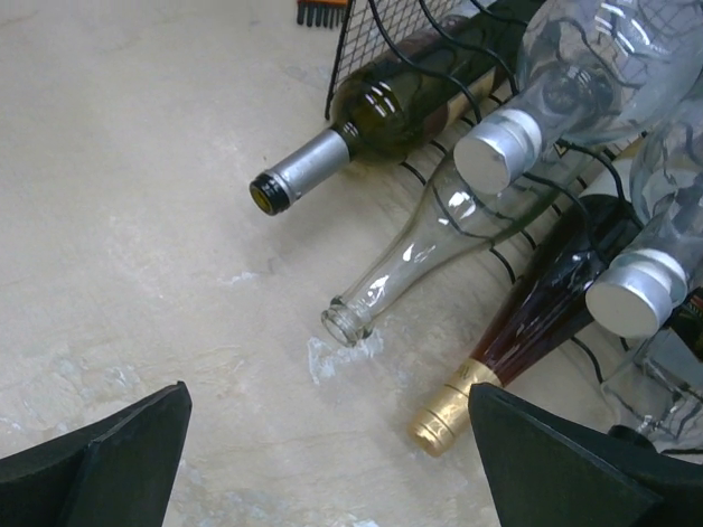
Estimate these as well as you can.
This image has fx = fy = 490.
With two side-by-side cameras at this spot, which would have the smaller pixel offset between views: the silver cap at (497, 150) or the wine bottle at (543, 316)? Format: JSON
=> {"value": "the wine bottle"}
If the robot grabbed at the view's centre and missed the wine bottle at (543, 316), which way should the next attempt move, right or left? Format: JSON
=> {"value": "right"}
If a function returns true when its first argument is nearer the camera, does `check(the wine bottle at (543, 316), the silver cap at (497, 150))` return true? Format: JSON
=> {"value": "no"}
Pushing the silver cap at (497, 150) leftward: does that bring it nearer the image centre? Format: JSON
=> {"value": "yes"}
